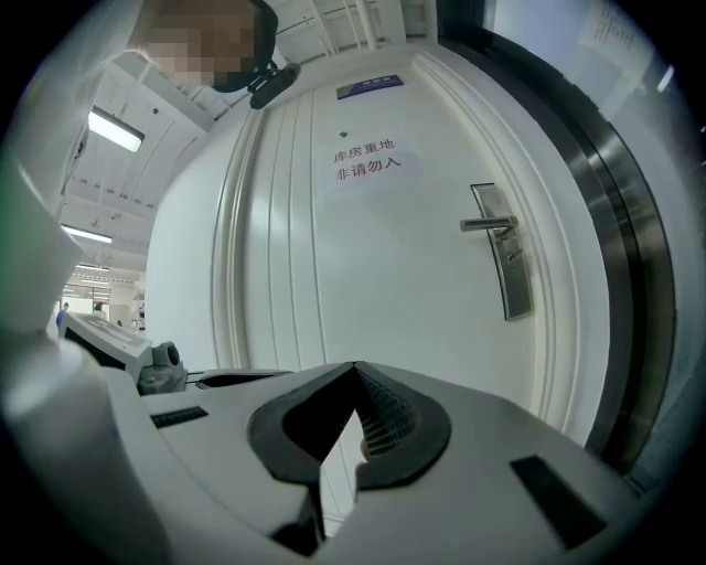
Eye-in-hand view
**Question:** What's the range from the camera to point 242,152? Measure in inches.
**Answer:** Approximately 21.2 inches

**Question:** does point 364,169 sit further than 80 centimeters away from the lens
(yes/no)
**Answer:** No

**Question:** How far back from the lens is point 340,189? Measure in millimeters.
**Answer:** Approximately 420 millimeters

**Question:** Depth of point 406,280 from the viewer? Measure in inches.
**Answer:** Approximately 13.9 inches

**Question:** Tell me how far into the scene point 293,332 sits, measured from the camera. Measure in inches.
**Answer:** Approximately 16.3 inches

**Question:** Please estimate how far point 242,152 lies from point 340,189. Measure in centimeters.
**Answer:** Approximately 57.1 centimeters

